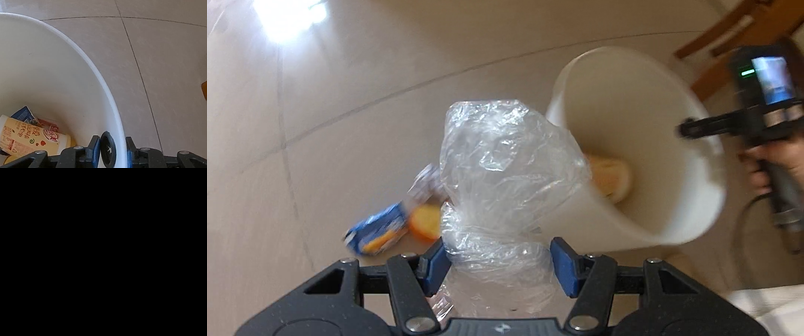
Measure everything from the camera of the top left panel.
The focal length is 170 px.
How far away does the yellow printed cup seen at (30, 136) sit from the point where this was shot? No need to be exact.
It's 239 millimeters away.
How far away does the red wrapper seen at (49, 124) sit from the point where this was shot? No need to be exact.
It's 275 millimeters away.
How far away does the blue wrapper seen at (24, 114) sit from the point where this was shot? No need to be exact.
It's 255 millimeters away.
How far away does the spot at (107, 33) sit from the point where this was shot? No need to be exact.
It's 474 millimeters away.
